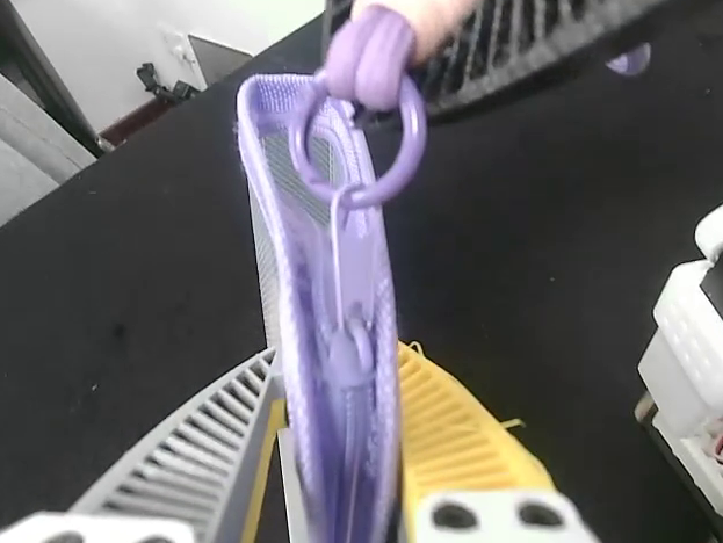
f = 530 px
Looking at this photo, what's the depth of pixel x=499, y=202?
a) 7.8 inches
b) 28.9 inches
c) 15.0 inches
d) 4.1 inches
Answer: c
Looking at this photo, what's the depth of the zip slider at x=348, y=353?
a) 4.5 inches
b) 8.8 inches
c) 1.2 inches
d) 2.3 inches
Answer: a
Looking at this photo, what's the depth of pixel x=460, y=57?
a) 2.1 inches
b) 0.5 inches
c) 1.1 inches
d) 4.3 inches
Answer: d
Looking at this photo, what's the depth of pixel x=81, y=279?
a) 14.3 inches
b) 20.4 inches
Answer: a
